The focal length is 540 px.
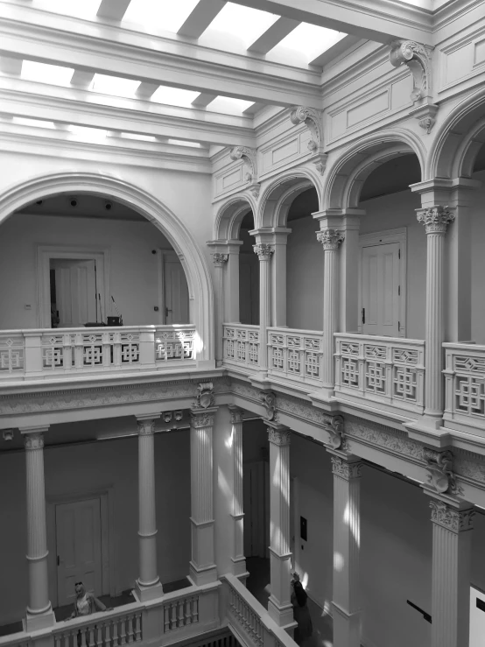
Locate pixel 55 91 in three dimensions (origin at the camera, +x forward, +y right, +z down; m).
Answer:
(8.03, -2.79, -3.46)

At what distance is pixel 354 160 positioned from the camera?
290 inches

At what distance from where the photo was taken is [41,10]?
5.72 meters

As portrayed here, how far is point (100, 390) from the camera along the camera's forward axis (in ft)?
33.1

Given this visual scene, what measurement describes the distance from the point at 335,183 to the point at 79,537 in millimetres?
10097

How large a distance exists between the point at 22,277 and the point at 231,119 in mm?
5999

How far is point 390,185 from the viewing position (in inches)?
387

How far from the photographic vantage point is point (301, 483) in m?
13.6

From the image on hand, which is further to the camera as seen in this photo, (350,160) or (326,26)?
(350,160)

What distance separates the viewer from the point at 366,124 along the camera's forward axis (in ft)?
22.5

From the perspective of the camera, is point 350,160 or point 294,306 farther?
point 294,306

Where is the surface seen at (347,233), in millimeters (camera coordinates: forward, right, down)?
(7738, 1517, -1297)

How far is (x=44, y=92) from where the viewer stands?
793 centimetres

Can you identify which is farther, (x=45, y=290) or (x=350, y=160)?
(x=45, y=290)

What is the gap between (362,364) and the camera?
7043 millimetres

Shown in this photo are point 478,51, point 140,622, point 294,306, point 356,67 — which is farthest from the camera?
point 294,306

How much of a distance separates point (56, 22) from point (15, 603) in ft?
38.4

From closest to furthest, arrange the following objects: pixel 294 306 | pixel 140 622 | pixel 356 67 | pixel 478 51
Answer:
pixel 478 51 < pixel 356 67 < pixel 140 622 < pixel 294 306

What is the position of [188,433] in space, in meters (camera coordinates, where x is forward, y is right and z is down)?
(13.59, -1.36, 2.79)

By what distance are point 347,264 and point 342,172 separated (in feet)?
4.27

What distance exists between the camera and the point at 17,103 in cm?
821

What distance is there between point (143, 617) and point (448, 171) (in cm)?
959

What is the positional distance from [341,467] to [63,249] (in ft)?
26.7
